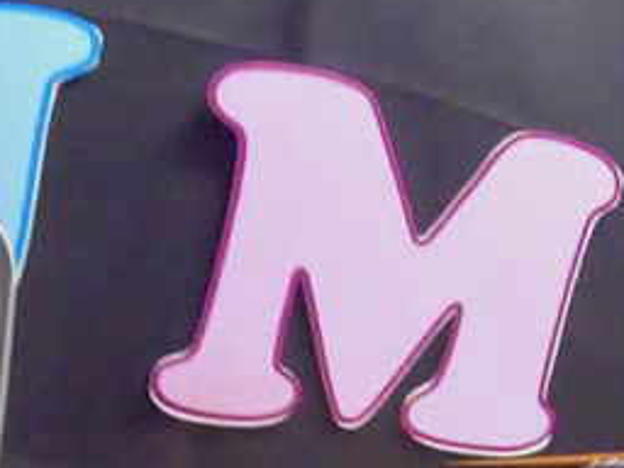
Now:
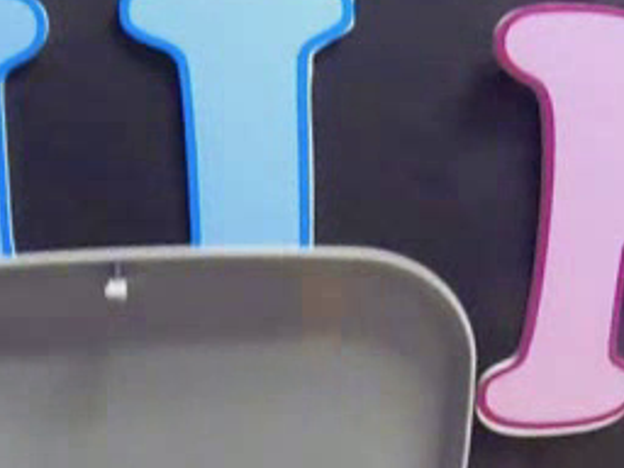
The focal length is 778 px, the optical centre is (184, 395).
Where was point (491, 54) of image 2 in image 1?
[204, 99]
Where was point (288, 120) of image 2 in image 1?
[28, 134]
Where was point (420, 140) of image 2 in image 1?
[136, 163]
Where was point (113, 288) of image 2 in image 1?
out of view
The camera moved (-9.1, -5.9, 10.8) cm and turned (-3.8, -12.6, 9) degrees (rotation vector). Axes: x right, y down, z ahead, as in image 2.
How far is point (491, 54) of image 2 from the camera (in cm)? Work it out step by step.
Match in image 1: (204, 99)
Lens distortion: too large to triangulate
Depth by eye ≈ 38.8 cm
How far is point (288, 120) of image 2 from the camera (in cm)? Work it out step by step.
Match in image 1: (28, 134)
Lens distortion: too large to triangulate
Depth by eye ≈ 41.0 cm
